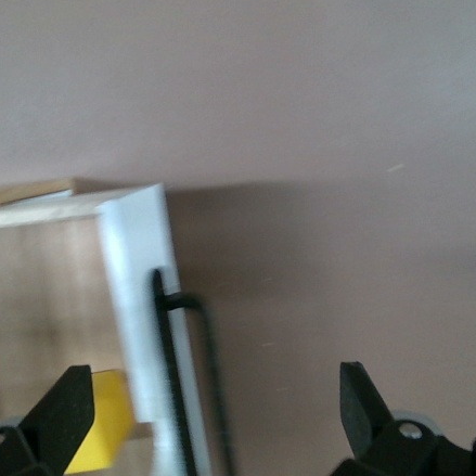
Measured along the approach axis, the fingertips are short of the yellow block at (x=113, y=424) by 15 cm.
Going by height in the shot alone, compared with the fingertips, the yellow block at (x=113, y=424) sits lower.
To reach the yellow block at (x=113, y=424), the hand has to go left.
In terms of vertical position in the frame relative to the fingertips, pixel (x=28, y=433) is further down.
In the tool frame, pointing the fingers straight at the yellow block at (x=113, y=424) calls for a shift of 9 cm left and 12 cm down.
